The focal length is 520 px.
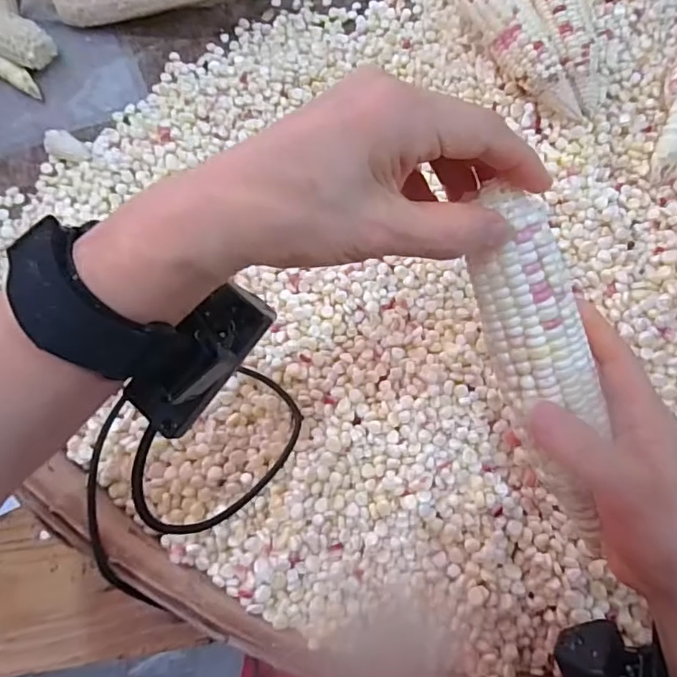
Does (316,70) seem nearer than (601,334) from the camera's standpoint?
No

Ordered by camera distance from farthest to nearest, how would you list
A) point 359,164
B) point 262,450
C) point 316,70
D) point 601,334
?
1. point 316,70
2. point 262,450
3. point 601,334
4. point 359,164

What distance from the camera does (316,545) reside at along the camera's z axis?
363 mm

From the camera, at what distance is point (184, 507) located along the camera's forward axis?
38.8 centimetres

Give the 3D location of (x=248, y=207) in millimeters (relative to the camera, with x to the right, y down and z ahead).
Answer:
(-28, -43, 170)

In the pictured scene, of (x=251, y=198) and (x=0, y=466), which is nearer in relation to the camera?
(x=251, y=198)

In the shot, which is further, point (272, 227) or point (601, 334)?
point (601, 334)

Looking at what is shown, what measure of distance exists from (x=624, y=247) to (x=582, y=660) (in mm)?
272

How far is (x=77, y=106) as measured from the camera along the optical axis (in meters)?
0.513

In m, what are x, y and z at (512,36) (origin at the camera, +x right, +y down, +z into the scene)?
(0.137, -0.236, 0.380)

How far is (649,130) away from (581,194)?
0.094 m

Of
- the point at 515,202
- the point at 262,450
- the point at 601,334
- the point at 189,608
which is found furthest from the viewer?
the point at 262,450

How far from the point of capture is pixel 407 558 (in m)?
0.355

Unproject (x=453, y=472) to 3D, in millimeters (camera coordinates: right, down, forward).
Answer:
(82, 93, 355)

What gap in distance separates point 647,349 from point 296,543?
28.0 cm

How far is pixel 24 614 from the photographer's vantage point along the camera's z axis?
0.441 m

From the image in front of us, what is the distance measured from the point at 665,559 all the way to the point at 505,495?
15.3 centimetres

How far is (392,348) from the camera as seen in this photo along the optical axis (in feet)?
1.269

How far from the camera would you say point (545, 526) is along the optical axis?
33.6 centimetres

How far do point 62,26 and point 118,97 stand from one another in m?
0.094

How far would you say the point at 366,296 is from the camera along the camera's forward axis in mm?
405

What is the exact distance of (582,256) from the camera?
0.369 m

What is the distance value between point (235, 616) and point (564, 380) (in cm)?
25.9
